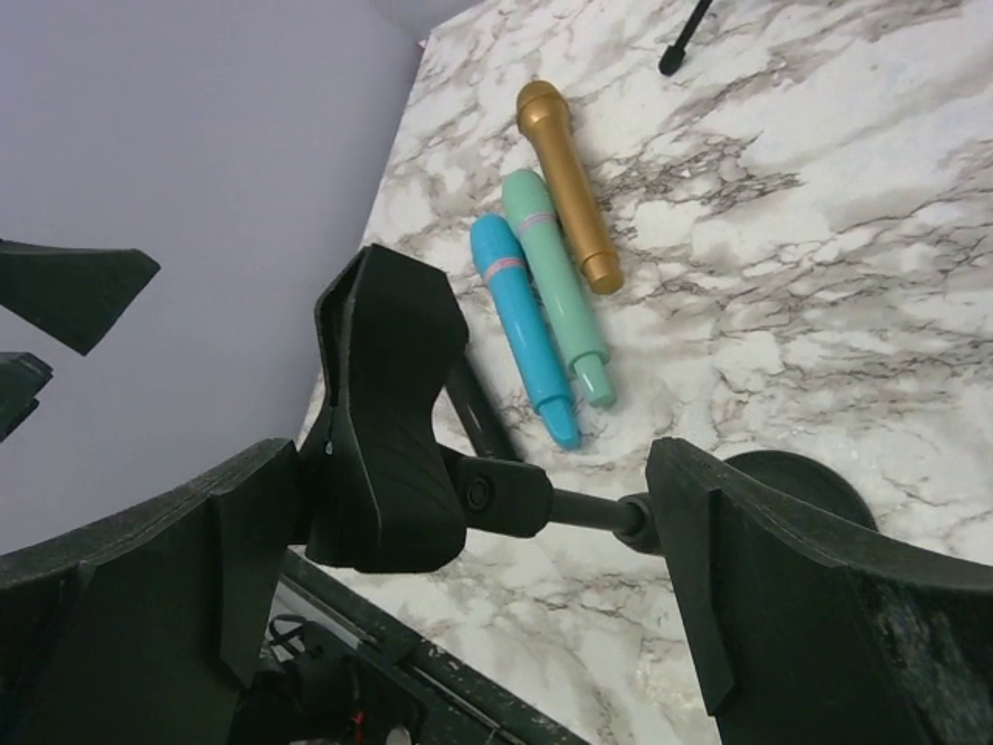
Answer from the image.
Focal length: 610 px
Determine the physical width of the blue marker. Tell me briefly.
The blue marker: about 0.029 m.
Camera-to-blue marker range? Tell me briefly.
Somewhere near 0.519 m.
